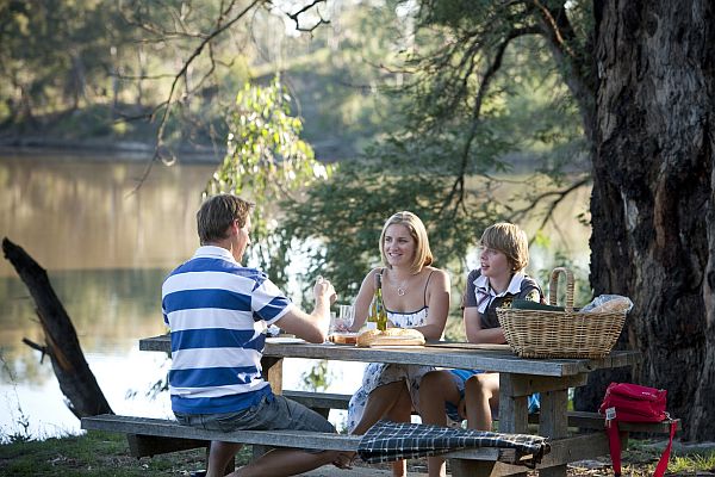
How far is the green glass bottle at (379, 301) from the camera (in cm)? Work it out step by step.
Endpoints: (381, 270), (381, 331)
True span ≈ 22.8 cm
Span in pixels = 331 − 270 = 61 px
Focal length ≈ 2060 px
Depth = focal length × true span / span in pixels = 2060 × 22.8 / 61 = 770.0 cm
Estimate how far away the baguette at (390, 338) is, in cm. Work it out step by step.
Endpoints: (356, 338), (424, 336)
True span ≈ 24.2 cm
Span in pixels = √((424 − 356)² + (338 − 336)²) = 68 px
Depth = focal length × true span / span in pixels = 2060 × 24.2 / 68 = 733.1 cm
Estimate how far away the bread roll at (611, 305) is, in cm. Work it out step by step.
Endpoints: (589, 312), (633, 304)
True span ≈ 14.8 cm
Span in pixels = √((633 − 589)² + (312 − 304)²) = 45 px
Depth = focal length × true span / span in pixels = 2060 × 14.8 / 45 = 677.5 cm
